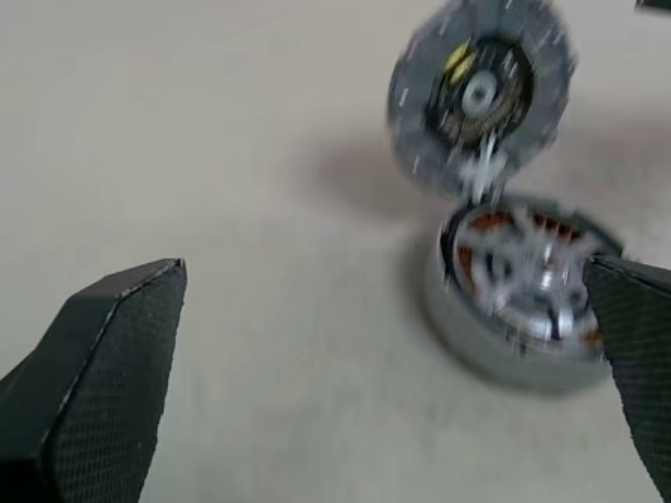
the surface at [153, 371] depth estimate: 86 mm.
point-to-point distance the surface at [317, 156]–the surface at [431, 338]: 118 mm.
the surface at [431, 338] camera depth: 253 mm.
